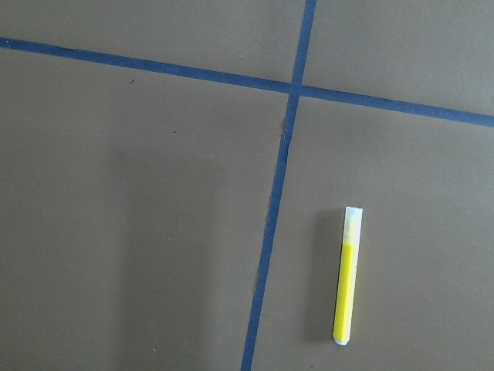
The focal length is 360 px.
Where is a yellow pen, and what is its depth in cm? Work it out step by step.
Location: (352, 227)
Endpoints: (340, 344), (354, 207)
Size in the image = √((354 − 340)² + (344 − 207)²) = 138 px
Real size ≈ 13.4 cm
Distance = focal length × real size / size in the image = 360 × 13.4 / 138 = 35.0 cm
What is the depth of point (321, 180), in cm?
35.0
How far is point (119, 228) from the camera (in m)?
0.358
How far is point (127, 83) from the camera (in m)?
0.353
